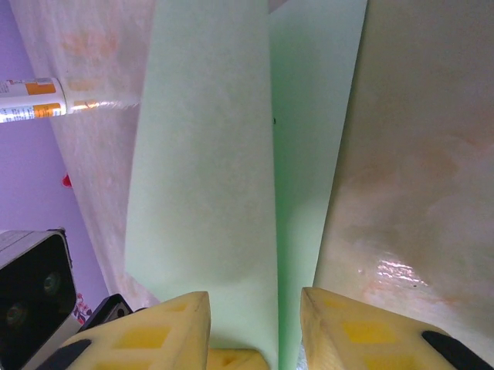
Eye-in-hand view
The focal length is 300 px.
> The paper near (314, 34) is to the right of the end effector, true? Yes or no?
Yes
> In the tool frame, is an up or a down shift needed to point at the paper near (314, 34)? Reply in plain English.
For pointing at the paper near (314, 34), the required vertical shift in the tool frame is up.
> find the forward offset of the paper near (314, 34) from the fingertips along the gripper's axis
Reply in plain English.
In the gripper's forward direction, the gap from the tips to the paper near (314, 34) measures 1.5 inches.
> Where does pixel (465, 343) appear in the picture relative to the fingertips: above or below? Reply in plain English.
In the picture, pixel (465, 343) is below the fingertips.
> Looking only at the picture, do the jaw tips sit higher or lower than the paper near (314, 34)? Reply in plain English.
In the picture, the jaw tips appear lower than the paper near (314, 34).
